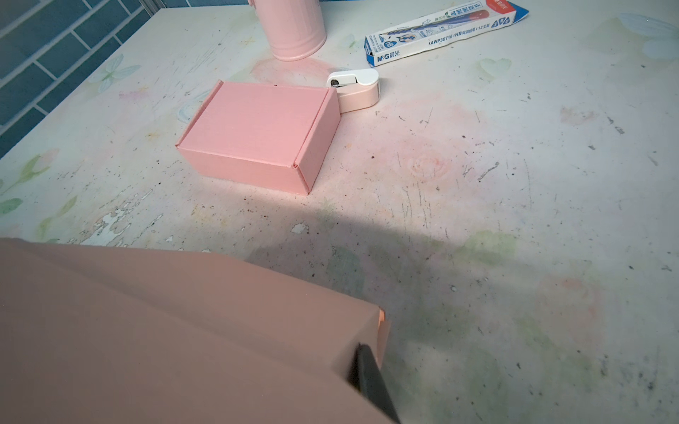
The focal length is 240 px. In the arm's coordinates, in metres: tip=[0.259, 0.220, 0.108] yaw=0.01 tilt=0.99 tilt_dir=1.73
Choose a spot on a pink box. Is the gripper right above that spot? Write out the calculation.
Pink box: pixel (258, 136)
Spot straight below the gripper: (371, 361)
Offset right in the picture ≈ -0.098 m
Offset up in the picture ≈ 0.188 m
Picture right, in the arm's axes = (cos(yaw), sin(yaw)) = (cos(0.01), sin(0.01)) = (1.000, 0.010)
Picture up, in the arm's axes = (-sin(yaw), cos(yaw)) = (-0.010, 1.000)
Move = offset right * picture right + offset up * picture up = -0.098 * (1.000, 0.010) + 0.188 * (-0.010, 1.000) = (-0.100, 0.187) m
Target = tip + move = (0.259, 0.220) + (-0.100, 0.187) = (0.159, 0.407) m
Length of the move = sqrt((-0.100)^2 + 0.187^2) = 0.212 m
Lined up (within 0.02 m)? 0.212 >= 0.02, so no
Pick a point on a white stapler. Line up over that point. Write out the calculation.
White stapler: pixel (357, 84)
Spot straight below the gripper: (371, 361)
Offset right in the picture ≈ 0.004 m
Offset up in the picture ≈ 0.264 m
Picture right, in the arm's axes = (cos(yaw), sin(yaw)) = (cos(0.01), sin(0.01)) = (1.000, 0.010)
Picture up, in the arm's axes = (-sin(yaw), cos(yaw)) = (-0.010, 1.000)
Move = offset right * picture right + offset up * picture up = 0.004 * (1.000, 0.010) + 0.264 * (-0.010, 1.000) = (0.001, 0.264) m
Target = tip + move = (0.259, 0.220) + (0.001, 0.264) = (0.260, 0.484) m
Length of the move = sqrt(0.001^2 + 0.264^2) = 0.264 m
Lined up already (within 0.02 m)? 0.264 >= 0.02, so no
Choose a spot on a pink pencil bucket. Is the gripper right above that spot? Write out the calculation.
Pink pencil bucket: pixel (291, 19)
Spot straight below the gripper: (371, 361)
Offset right in the picture ≈ -0.079 m
Offset up in the picture ≈ 0.382 m
Picture right, in the arm's axes = (cos(yaw), sin(yaw)) = (cos(0.01), sin(0.01)) = (1.000, 0.010)
Picture up, in the arm's axes = (-sin(yaw), cos(yaw)) = (-0.010, 1.000)
Move = offset right * picture right + offset up * picture up = -0.079 * (1.000, 0.010) + 0.382 * (-0.010, 1.000) = (-0.083, 0.381) m
Target = tip + move = (0.259, 0.220) + (-0.083, 0.381) = (0.176, 0.601) m
Length of the move = sqrt((-0.083)^2 + 0.381^2) = 0.390 m
Lined up (within 0.02 m)? 0.390 >= 0.02, so no
